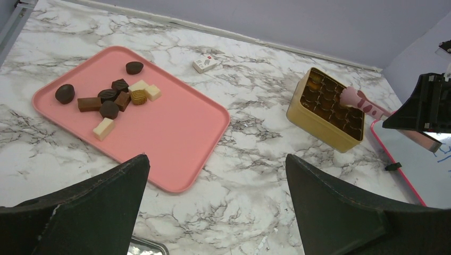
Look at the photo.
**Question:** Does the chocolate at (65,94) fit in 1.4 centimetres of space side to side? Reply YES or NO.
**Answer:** NO.

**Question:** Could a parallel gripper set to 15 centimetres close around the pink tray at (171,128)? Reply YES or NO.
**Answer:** NO.

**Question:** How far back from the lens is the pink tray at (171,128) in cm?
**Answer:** Roughly 44.5 centimetres.

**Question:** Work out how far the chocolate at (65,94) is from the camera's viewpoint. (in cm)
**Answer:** That's 39.1 centimetres.

